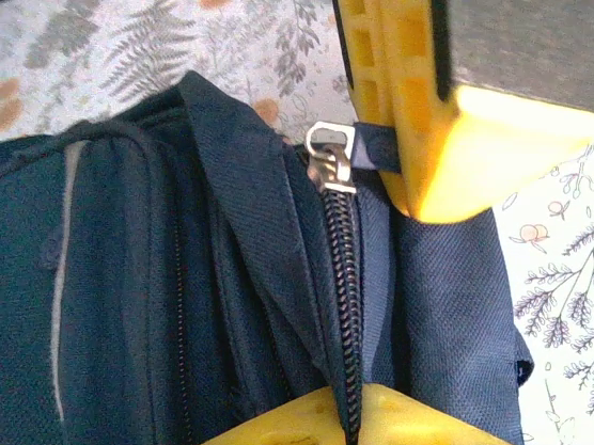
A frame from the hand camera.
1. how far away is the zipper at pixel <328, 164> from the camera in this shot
The distance from the camera to the zipper at pixel <328, 164> is 3.5 in.
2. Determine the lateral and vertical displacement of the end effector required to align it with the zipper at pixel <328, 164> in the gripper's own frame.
The sideways and vertical offset from the gripper's axis to the zipper at pixel <328, 164> is 0.2 in left and 2.0 in up.
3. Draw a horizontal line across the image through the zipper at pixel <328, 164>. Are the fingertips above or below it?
In the image, the fingertips are below the zipper at pixel <328, 164>.
